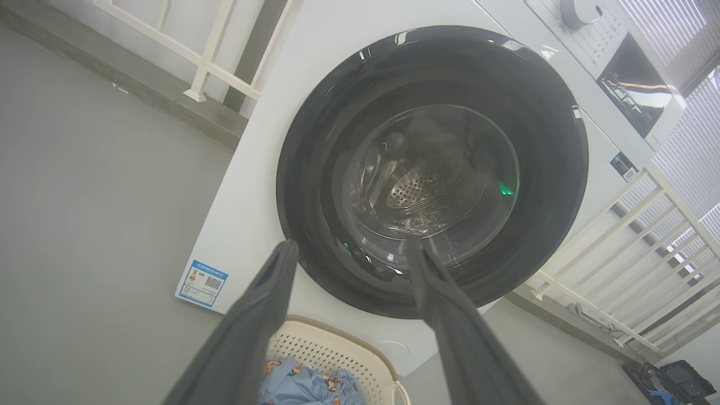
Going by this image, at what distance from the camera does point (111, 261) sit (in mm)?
554

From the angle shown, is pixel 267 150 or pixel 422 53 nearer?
pixel 422 53

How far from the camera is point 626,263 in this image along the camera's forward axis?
180.1 centimetres

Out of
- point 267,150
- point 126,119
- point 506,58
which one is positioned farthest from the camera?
point 126,119

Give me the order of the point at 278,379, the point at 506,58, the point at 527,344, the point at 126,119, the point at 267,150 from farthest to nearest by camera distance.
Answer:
the point at 527,344
the point at 126,119
the point at 278,379
the point at 267,150
the point at 506,58

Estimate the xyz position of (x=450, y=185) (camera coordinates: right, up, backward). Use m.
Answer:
(0.162, 0.057, -0.510)

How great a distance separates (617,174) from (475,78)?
33.5cm

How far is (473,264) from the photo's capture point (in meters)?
0.519

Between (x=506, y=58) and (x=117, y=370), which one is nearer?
(x=506, y=58)

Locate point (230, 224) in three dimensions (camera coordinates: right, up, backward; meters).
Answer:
(-0.227, -0.013, -0.472)

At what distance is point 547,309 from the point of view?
5.836ft

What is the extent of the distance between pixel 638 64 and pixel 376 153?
413 millimetres

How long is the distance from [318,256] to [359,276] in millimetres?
86

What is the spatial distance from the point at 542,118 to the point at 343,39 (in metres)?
0.290

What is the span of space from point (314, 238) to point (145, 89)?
1.151 meters

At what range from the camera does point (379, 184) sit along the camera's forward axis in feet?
1.643

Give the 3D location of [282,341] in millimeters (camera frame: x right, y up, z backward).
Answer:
(-162, -251, -554)

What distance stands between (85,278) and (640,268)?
281.8 centimetres

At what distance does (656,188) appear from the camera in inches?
59.49

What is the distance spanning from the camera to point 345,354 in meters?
0.588

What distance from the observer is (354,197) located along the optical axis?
49.1 centimetres

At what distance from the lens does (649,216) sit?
162.6 cm

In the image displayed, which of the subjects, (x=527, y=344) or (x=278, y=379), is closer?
(x=278, y=379)
